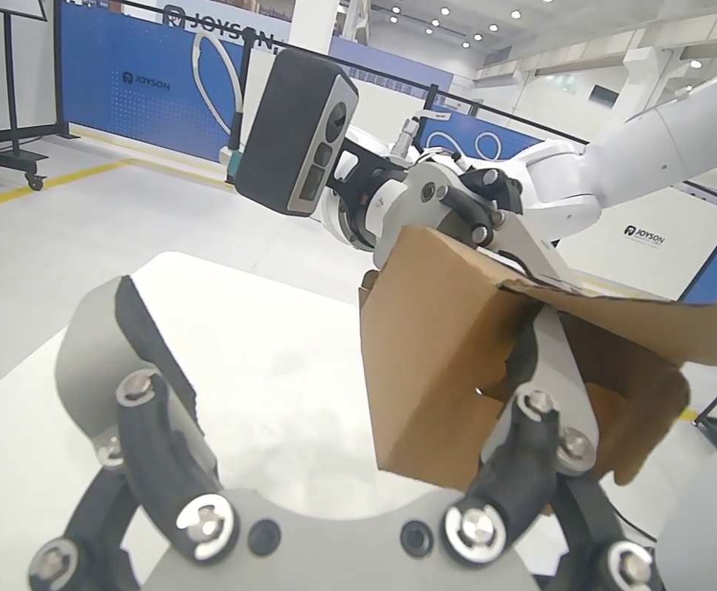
Could you estimate how far the carton seen at (444, 349) is from the camera, in mm?
Measured from the camera, the carton seen at (444, 349) is 116 mm away.

What margin of depth does the spot at (388, 328) have over the spot at (518, 436), in mm?
With the spot at (518, 436) set to zero depth, the spot at (388, 328) sits at 86 mm.

How far does the spot at (137, 216) lie from the point of view of this shot, in mm?
The camera sees the spot at (137, 216) at a depth of 2061 mm.

What is the distance between the camera and the spot at (612, 8), in mm?
The z-distance from the camera to the spot at (612, 8) is 4627 mm.

